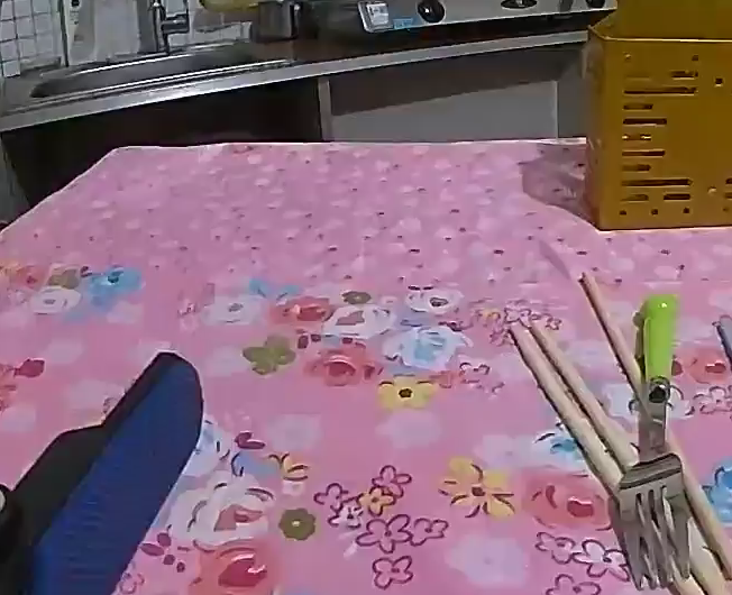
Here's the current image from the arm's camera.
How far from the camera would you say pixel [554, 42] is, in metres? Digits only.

1.30

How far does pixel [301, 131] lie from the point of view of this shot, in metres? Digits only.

1.24

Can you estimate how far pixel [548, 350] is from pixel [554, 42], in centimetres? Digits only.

115

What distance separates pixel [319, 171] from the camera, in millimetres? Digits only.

602

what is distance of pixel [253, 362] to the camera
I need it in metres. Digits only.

0.34

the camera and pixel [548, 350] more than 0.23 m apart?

Yes

